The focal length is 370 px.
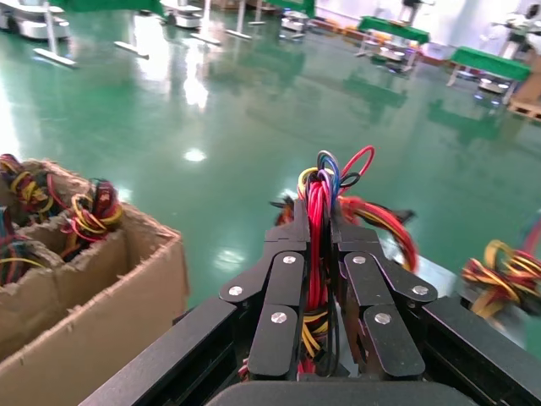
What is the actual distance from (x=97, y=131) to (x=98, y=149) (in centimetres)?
23.4

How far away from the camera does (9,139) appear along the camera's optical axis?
220.3cm

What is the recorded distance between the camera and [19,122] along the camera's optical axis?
2.384 m

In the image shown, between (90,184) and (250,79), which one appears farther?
(250,79)

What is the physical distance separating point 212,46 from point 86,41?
56.65 inches

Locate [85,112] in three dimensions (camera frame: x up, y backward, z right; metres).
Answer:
(0.627, -2.648, -1.283)

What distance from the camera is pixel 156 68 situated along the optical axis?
3.615 metres

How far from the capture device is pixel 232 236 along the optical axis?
188.1cm

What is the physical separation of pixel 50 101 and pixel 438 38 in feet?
19.370

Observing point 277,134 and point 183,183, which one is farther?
point 277,134

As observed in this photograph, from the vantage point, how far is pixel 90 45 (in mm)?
3806

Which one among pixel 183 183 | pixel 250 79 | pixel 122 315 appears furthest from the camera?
pixel 250 79

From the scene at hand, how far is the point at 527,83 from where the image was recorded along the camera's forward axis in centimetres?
522.5

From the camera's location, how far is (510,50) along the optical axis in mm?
5453

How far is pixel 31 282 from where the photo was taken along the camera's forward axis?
38.0 centimetres

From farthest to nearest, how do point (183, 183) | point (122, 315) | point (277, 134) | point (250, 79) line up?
point (250, 79)
point (277, 134)
point (183, 183)
point (122, 315)

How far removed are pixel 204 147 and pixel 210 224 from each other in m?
0.815

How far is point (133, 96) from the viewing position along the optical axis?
301.2cm

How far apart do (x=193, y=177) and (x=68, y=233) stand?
182.3 centimetres

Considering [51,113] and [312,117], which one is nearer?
[51,113]

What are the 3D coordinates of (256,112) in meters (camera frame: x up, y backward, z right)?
(0.780, -3.222, -0.116)

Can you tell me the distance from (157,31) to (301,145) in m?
3.037

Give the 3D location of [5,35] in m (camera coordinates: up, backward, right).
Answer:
(1.557, -3.587, -2.464)
